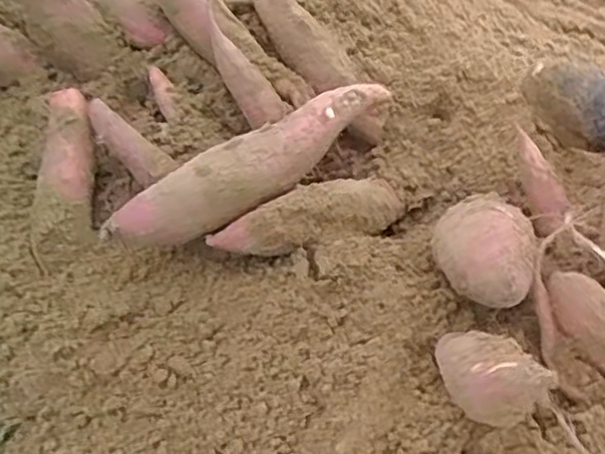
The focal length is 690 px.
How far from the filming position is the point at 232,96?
74.3 cm

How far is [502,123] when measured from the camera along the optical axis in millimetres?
727

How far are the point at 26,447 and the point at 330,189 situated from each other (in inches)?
14.01

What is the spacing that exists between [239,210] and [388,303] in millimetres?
164

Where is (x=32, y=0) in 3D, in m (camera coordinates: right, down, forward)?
(-0.281, -0.235, 0.726)

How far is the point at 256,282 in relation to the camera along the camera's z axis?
24.82 inches

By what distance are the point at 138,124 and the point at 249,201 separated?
191 mm

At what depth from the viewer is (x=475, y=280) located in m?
0.49

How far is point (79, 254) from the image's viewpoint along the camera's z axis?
2.224 ft

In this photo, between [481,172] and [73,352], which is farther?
[481,172]

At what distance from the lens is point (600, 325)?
1.658ft

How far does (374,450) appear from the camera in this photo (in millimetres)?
510

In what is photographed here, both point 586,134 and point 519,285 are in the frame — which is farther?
point 586,134

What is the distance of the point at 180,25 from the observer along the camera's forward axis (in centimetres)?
76.4

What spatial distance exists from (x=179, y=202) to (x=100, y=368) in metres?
0.17

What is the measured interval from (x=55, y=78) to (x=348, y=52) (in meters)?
0.33

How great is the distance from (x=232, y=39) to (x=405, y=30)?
217 millimetres

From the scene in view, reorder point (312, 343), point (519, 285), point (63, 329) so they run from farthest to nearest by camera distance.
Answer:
1. point (63, 329)
2. point (312, 343)
3. point (519, 285)

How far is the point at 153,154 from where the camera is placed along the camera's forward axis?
70.0 centimetres

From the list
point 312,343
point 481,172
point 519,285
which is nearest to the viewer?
point 519,285

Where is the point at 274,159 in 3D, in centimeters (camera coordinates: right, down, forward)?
(-2.6, -6.2, 63.8)

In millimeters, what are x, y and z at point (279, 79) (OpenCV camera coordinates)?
(-25, -158, 742)

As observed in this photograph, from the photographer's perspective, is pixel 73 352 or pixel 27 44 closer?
pixel 73 352
